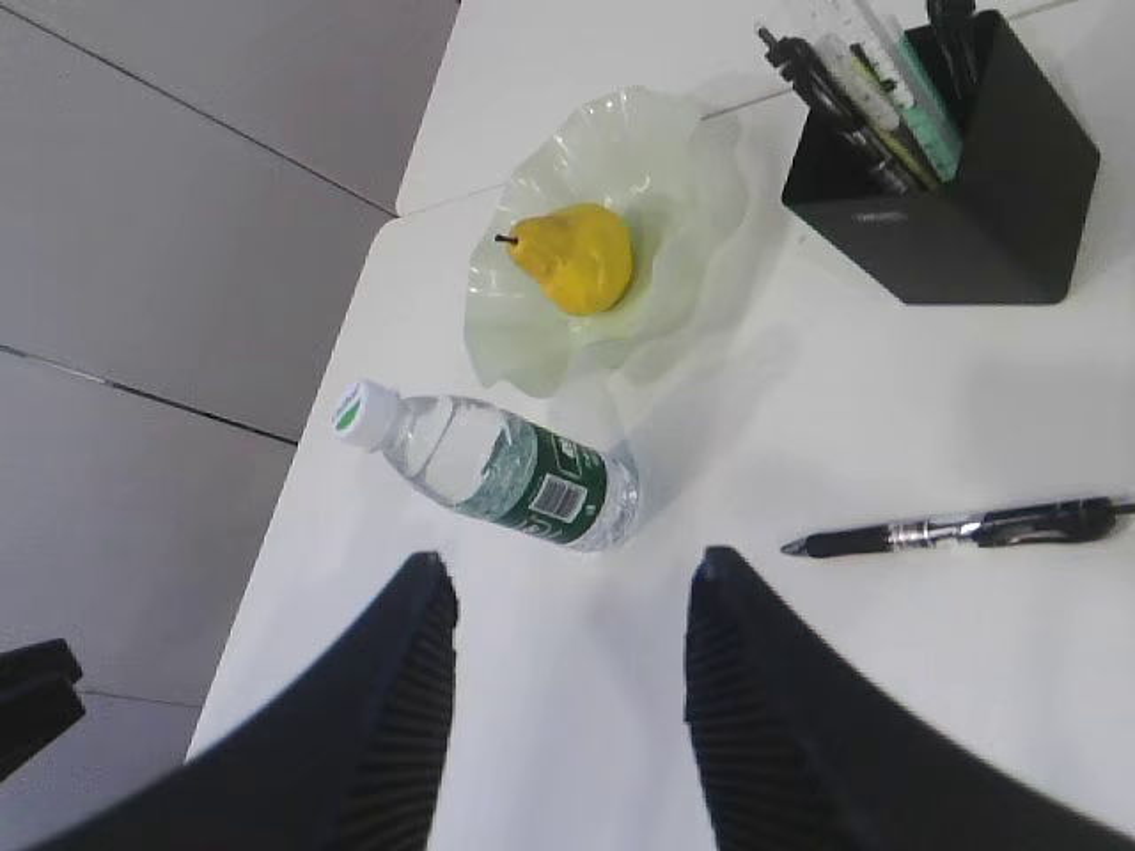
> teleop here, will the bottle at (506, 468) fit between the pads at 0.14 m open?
Yep.
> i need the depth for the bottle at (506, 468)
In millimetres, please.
441 mm.
